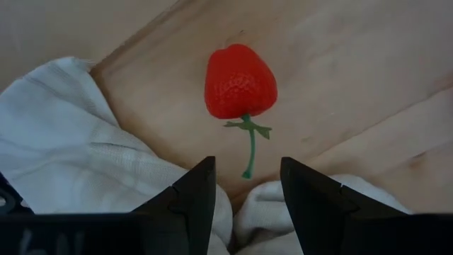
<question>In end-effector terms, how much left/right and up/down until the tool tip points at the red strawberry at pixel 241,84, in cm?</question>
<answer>0.4 centimeters to the left / 3.8 centimeters up</answer>
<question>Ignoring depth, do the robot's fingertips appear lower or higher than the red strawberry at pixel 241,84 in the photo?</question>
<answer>lower</answer>
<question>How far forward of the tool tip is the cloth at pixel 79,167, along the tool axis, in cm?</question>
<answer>2.7 centimeters</answer>
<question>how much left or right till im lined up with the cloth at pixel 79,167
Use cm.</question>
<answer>10.2 centimeters to the left</answer>
